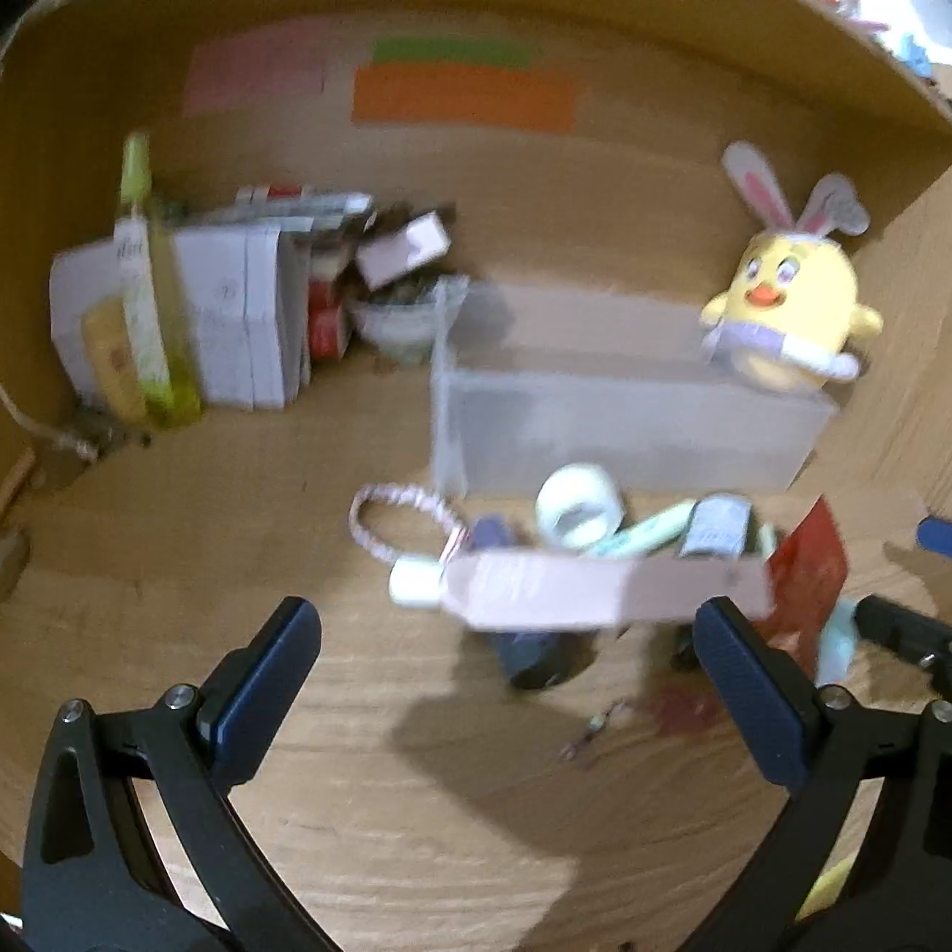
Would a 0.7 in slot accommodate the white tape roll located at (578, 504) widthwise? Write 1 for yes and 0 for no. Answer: 0
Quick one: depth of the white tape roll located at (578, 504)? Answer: roughly 8.1 in
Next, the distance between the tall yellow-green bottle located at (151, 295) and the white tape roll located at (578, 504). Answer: roughly 11.8 in
